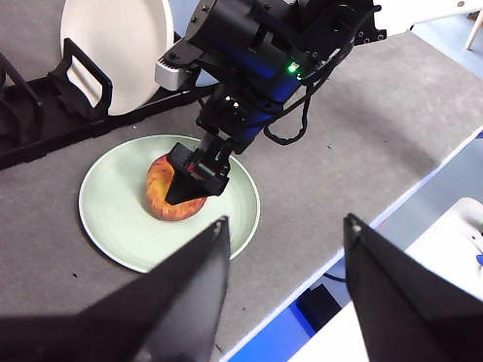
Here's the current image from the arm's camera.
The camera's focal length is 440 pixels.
From the hand's current position, the plate at (119, 223) is to the left.
The approach-axis offset between the TCP and the plate at (119, 223) is 32.2cm.
